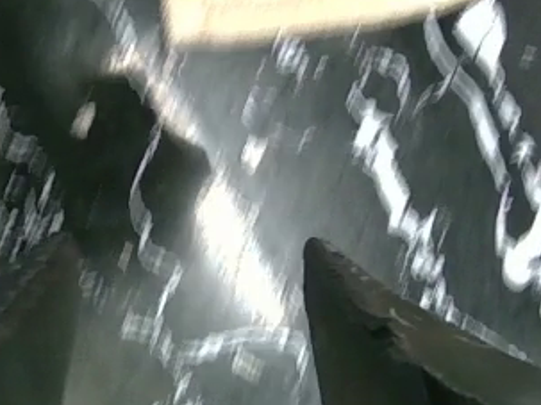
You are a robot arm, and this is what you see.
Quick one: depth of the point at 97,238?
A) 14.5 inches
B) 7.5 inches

B) 7.5 inches

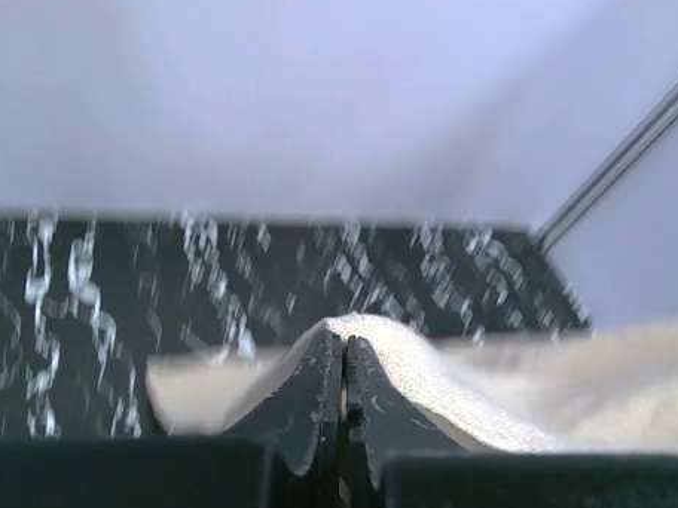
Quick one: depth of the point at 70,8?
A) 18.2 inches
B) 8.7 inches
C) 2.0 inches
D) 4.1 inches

A) 18.2 inches

